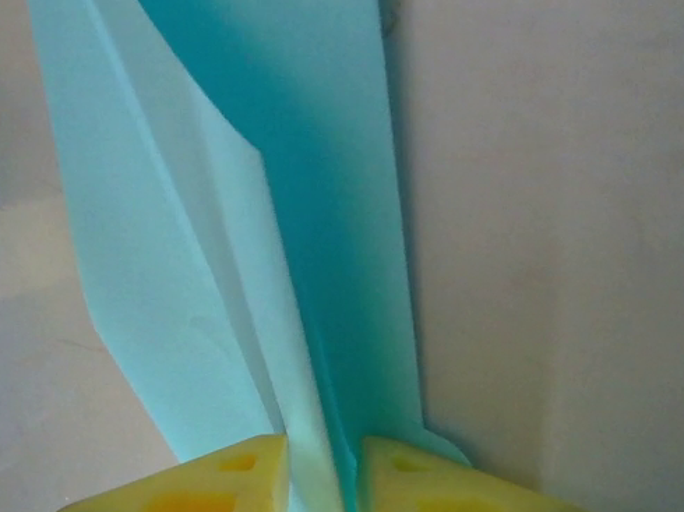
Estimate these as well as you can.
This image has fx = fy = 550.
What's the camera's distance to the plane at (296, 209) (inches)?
3.4 inches
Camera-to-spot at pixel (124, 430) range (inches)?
5.8 inches
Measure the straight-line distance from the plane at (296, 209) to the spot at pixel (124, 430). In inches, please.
3.9 inches
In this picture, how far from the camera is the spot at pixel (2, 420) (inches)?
8.5 inches
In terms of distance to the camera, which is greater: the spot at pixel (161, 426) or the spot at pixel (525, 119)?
the spot at pixel (161, 426)
